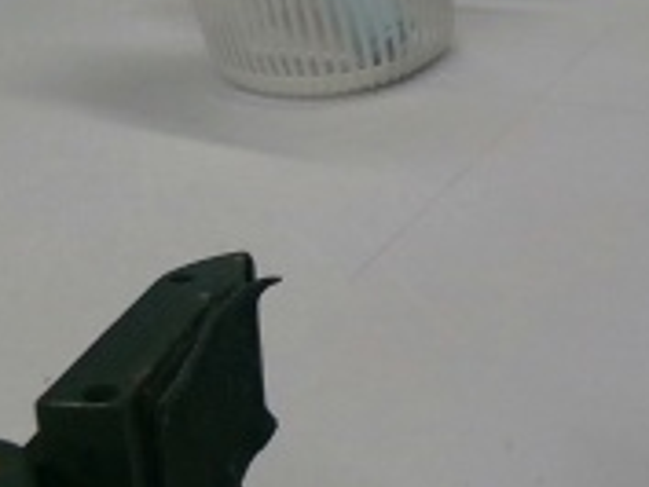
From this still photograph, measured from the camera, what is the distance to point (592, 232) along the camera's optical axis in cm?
24.3

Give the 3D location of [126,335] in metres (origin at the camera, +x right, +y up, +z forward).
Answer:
(-0.019, -0.009, 0.083)

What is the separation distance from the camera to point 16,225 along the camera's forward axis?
0.330 meters

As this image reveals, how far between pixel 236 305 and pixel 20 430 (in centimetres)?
15.8

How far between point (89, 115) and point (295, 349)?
0.764 ft

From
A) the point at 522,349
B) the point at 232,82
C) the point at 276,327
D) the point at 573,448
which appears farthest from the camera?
the point at 232,82

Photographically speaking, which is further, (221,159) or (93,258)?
(221,159)

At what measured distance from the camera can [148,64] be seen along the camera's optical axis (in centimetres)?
46.2

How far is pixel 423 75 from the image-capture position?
375mm

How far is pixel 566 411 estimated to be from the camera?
0.610 feet

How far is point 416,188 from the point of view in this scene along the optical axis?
0.289 metres

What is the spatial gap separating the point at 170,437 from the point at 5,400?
18.3cm

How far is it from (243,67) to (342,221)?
0.450ft

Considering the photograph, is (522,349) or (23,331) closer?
(522,349)

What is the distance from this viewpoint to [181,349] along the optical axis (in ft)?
0.265

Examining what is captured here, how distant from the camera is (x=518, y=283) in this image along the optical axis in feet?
0.756

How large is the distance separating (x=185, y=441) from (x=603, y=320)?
0.518ft

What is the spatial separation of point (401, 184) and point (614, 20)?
177 millimetres

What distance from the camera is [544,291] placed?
0.225 metres

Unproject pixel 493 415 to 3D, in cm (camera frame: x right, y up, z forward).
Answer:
(4.2, -4.2, 19.1)

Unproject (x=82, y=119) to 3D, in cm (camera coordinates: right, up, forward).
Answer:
(-11.4, 5.9, 41.1)

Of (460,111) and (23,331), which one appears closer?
(23,331)

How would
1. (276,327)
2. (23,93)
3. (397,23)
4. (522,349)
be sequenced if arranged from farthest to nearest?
1. (23,93)
2. (397,23)
3. (276,327)
4. (522,349)
